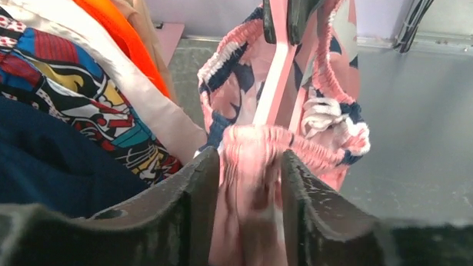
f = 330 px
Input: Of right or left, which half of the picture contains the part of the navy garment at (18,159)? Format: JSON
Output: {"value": "left"}
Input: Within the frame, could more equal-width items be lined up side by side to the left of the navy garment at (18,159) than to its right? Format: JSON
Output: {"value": "no"}
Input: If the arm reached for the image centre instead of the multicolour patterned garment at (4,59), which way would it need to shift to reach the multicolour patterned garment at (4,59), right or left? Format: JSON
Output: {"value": "left"}
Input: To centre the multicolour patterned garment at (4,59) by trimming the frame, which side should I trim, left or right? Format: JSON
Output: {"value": "right"}
